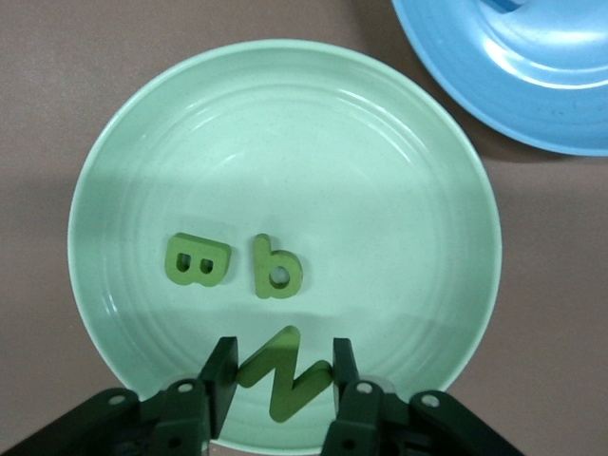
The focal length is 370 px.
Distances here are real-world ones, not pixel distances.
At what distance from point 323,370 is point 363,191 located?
0.281ft

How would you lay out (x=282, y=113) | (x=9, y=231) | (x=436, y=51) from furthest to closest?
(x=9, y=231)
(x=282, y=113)
(x=436, y=51)

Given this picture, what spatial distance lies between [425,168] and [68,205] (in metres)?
0.18

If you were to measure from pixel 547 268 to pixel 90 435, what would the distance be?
21.0 centimetres

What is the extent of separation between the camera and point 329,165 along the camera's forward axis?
18.0 centimetres

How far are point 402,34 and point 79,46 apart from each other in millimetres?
153

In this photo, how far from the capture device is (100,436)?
96 millimetres

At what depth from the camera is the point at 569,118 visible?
6.37 inches

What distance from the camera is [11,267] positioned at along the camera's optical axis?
0.657 feet

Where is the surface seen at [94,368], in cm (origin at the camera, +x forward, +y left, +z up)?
(21.3, 12.4, -7.9)

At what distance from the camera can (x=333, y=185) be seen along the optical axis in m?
0.18

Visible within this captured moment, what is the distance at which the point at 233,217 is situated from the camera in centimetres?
18.6

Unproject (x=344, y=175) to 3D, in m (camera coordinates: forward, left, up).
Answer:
(0.180, -0.018, 0.028)

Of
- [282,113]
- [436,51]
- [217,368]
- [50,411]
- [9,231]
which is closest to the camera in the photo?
[217,368]

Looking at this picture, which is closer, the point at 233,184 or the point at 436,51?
the point at 436,51

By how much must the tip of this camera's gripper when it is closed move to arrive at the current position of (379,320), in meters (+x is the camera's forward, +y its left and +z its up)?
(0.032, -0.049, 0.015)

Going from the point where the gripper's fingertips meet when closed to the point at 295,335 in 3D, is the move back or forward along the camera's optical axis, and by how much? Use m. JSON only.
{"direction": "back", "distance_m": 0.020}

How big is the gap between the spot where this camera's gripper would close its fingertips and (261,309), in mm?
41

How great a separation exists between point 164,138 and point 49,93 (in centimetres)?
6.5

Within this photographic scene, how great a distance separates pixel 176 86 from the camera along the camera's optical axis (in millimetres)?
154

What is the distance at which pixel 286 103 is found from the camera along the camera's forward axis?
0.17 metres

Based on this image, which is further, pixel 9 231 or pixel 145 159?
pixel 9 231

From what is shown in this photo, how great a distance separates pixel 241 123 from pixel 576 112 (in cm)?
15.2

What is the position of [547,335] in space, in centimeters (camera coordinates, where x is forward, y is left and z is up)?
(20.1, -13.3, -5.7)

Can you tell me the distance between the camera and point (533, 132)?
0.511 feet

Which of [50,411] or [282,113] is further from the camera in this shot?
[50,411]

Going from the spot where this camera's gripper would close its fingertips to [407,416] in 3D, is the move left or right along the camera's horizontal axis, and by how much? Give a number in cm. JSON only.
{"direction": "right", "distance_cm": 4.0}
